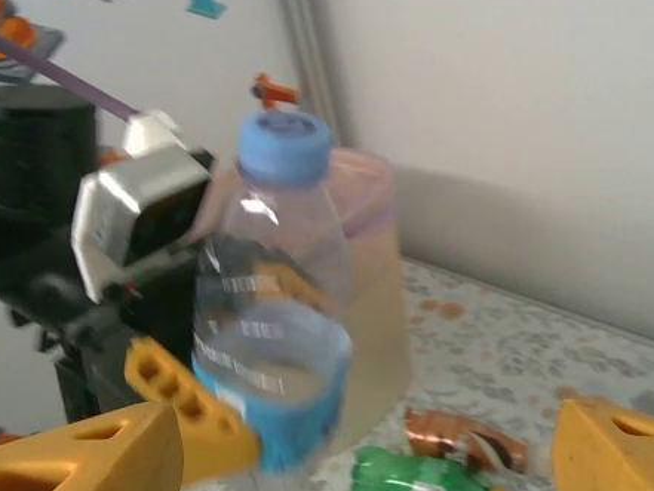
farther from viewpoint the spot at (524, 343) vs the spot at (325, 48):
The spot at (325, 48).
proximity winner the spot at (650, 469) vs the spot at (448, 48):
The spot at (650, 469).
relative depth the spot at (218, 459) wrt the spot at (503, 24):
-48.1 cm.
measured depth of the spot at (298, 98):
97.6 cm.
